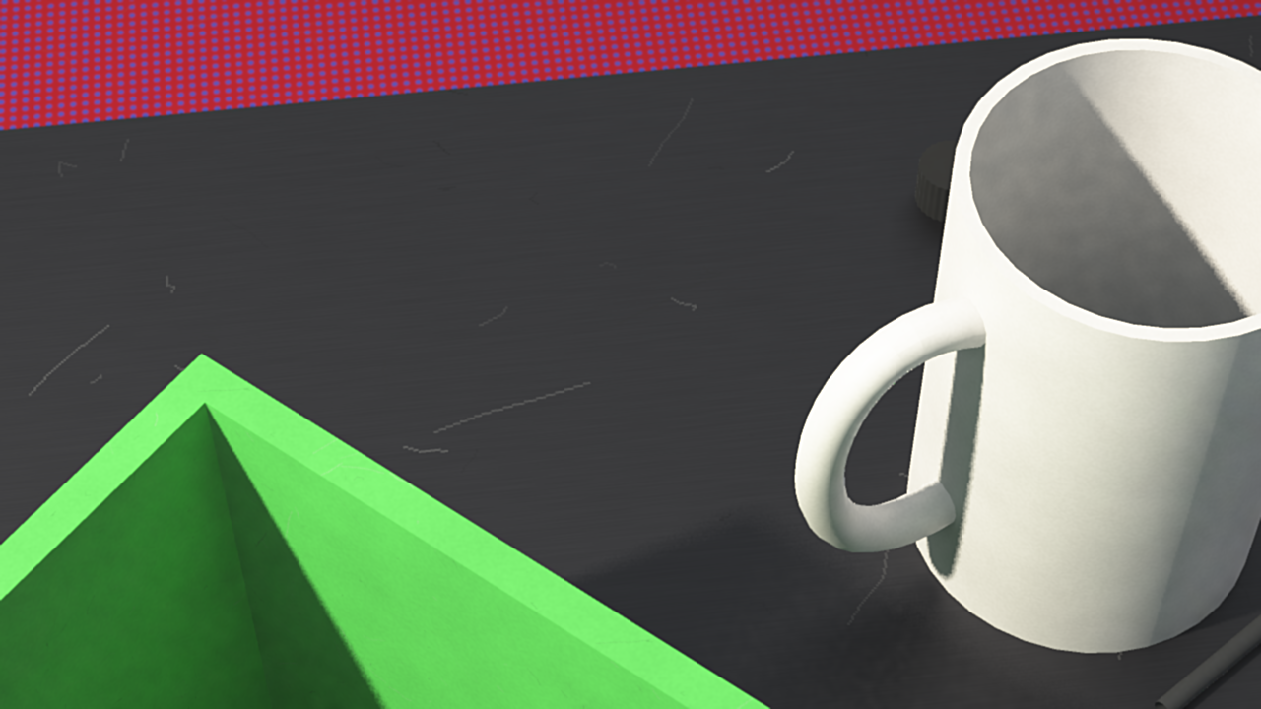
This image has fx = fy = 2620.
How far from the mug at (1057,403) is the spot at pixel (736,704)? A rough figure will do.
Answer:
4 inches
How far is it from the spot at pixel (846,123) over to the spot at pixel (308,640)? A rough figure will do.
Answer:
9 inches
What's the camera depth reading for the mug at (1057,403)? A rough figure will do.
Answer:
20 inches
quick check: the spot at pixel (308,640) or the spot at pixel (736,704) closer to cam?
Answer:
The spot at pixel (736,704)
